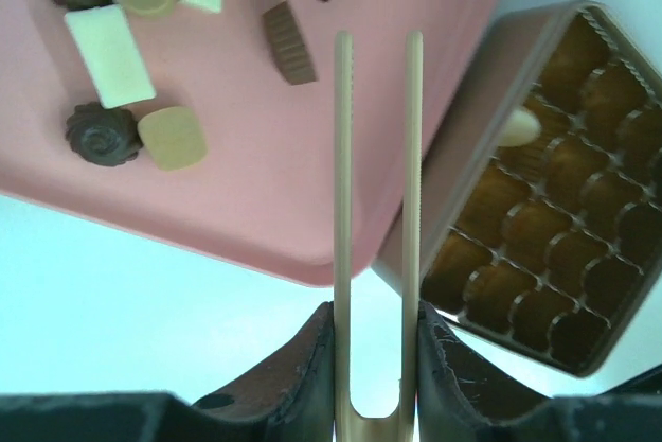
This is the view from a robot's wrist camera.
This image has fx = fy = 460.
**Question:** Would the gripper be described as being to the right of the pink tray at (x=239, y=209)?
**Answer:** yes

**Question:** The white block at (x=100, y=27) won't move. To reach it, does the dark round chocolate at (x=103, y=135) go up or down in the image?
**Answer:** up

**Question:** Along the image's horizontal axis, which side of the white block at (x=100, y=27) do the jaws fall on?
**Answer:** right

